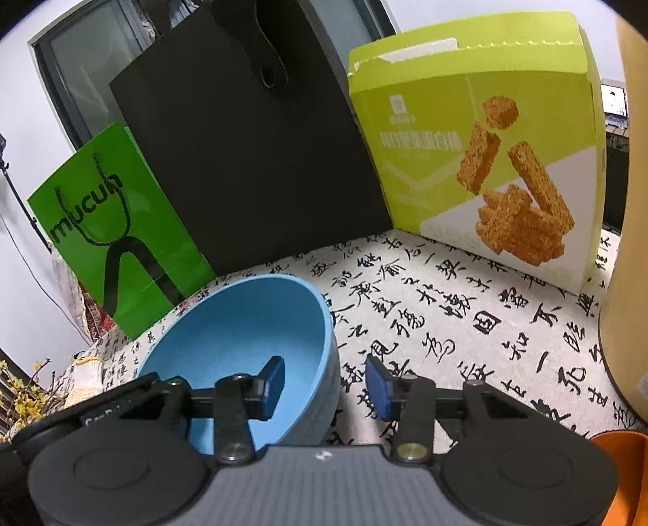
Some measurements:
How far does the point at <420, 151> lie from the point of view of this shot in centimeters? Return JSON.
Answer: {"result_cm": 23}
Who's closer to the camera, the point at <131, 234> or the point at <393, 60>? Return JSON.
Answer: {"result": "point at <393, 60>"}
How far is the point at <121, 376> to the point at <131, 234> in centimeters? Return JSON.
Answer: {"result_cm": 20}
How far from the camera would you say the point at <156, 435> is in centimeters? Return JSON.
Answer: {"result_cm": 6}
